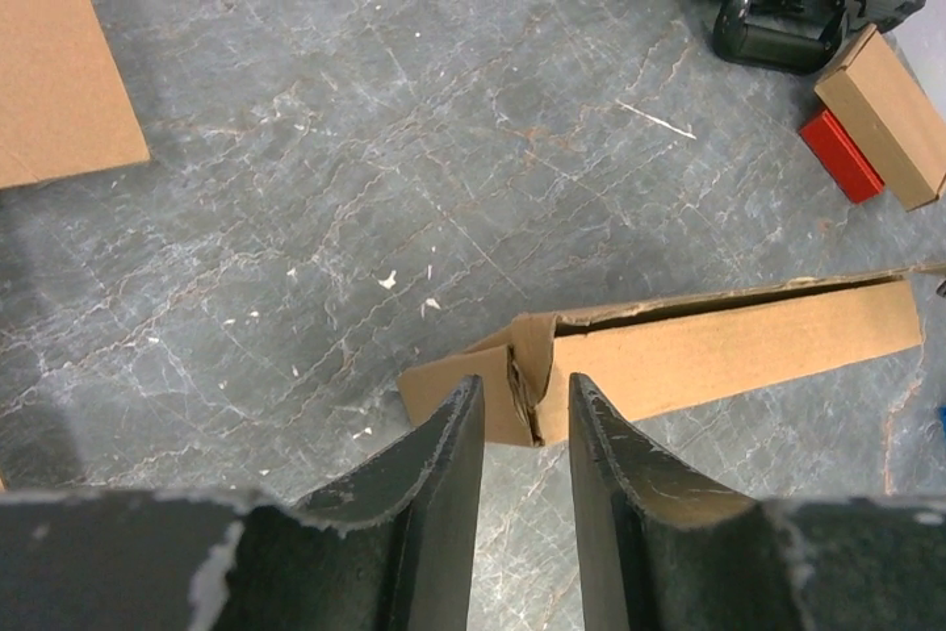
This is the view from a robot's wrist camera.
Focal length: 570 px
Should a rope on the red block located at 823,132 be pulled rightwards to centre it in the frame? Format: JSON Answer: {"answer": "no"}
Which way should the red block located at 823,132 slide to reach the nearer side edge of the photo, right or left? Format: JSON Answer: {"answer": "right"}
